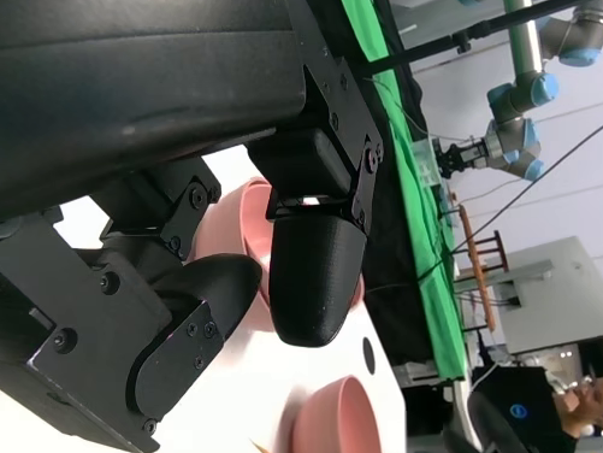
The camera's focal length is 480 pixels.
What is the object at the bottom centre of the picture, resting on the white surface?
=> It is a pink cup.
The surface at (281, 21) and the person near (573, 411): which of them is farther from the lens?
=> The person near (573, 411).
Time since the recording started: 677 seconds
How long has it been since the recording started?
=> It has been 677 seconds since the recording started.
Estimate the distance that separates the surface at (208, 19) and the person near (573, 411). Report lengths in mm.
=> ~1999mm.
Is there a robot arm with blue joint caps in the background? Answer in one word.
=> Yes
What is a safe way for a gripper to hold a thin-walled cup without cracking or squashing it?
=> Grip gently with light, even pressure
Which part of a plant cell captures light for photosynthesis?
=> The chloroplast
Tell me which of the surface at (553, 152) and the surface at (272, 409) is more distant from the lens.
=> The surface at (553, 152).
